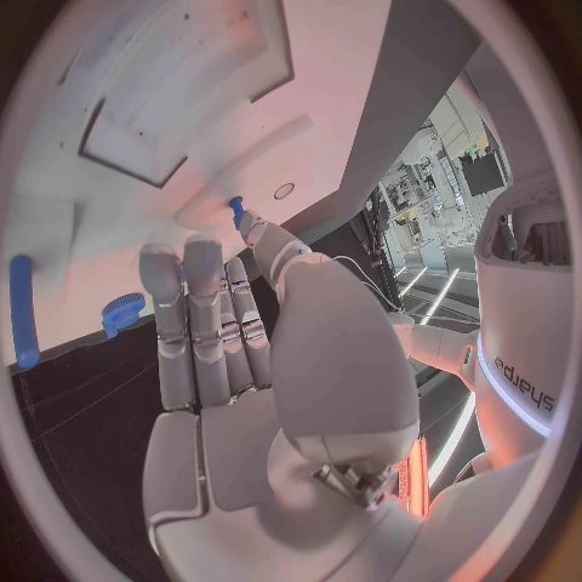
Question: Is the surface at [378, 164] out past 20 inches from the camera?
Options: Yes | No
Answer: No

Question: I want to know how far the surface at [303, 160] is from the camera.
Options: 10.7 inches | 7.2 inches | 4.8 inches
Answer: 4.8 inches

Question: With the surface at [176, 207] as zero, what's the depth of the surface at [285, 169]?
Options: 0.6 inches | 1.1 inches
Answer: 1.1 inches

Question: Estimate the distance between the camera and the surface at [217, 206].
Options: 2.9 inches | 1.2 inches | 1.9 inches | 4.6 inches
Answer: 4.6 inches

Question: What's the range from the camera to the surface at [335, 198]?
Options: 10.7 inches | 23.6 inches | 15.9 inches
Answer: 10.7 inches

